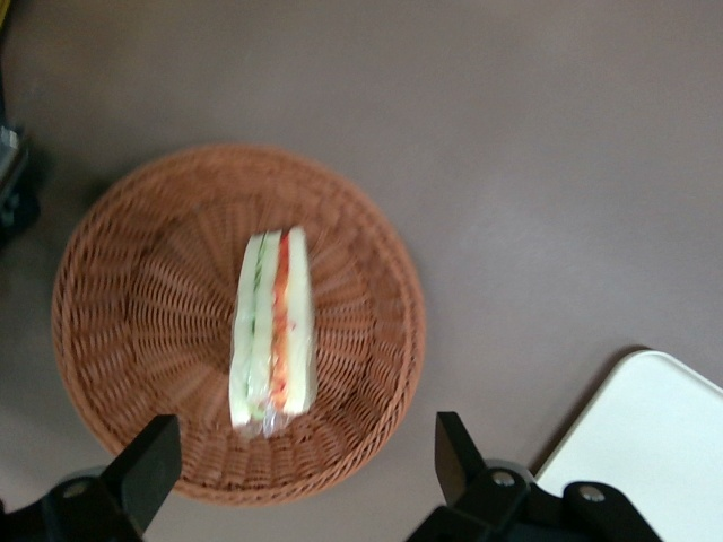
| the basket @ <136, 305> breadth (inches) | 11 |
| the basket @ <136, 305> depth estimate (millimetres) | 380 |
